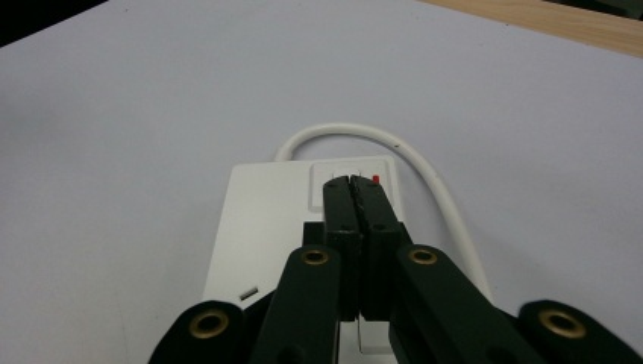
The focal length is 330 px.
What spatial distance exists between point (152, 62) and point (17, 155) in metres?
0.126

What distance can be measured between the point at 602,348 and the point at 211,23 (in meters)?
0.371

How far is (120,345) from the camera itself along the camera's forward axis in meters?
0.148

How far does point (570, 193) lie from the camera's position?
0.169 m

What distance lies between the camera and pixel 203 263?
168 mm

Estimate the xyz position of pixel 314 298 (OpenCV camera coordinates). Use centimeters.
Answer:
(-0.1, 2.1, 5.9)

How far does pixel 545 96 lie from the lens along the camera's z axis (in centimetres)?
21.5

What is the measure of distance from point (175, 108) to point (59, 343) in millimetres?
165

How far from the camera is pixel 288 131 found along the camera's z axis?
22.1 centimetres

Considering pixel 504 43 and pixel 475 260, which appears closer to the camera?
pixel 475 260

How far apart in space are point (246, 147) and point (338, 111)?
0.222 feet

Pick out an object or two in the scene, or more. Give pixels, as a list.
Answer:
- switch (376, 179)

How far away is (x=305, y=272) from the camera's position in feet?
0.217

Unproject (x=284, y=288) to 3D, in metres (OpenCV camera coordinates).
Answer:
(-0.007, 0.020, 0.061)

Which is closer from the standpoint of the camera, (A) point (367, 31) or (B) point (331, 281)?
(B) point (331, 281)

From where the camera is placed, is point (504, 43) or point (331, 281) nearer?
point (331, 281)

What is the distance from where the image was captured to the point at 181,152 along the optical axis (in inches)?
8.68

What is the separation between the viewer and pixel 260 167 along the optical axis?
171mm
